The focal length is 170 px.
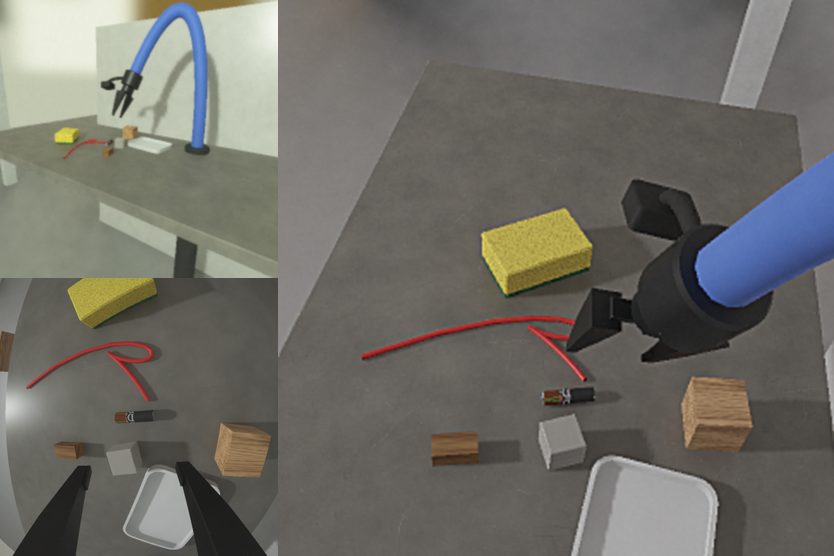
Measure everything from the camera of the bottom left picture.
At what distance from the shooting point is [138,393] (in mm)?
215

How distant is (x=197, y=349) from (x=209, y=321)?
0.148 feet

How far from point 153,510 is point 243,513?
15.4 cm

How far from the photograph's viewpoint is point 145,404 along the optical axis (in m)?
0.215

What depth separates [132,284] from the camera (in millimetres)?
155

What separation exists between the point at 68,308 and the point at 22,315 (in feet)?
0.434

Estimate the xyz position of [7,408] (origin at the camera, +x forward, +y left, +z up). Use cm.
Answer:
(28.1, 28.7, 2.0)

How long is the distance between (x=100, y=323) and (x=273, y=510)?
2.380 ft

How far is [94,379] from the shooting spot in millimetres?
226

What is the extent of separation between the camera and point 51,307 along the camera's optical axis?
0.224m

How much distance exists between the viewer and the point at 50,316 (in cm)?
22.7

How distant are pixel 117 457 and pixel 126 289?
20.7 cm

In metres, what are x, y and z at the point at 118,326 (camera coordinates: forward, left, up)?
(0.207, 0.027, 0.126)

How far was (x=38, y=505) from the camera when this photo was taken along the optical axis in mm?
307

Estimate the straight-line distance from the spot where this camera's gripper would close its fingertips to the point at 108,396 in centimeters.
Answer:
13.5

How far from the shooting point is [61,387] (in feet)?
0.788

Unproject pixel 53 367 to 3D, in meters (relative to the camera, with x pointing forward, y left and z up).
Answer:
(0.232, 0.135, 0.080)

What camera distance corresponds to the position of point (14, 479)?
0.314m

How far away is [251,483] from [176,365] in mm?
205

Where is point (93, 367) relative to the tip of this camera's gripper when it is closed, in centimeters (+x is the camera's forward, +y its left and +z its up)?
(11.1, 6.1, 10.7)
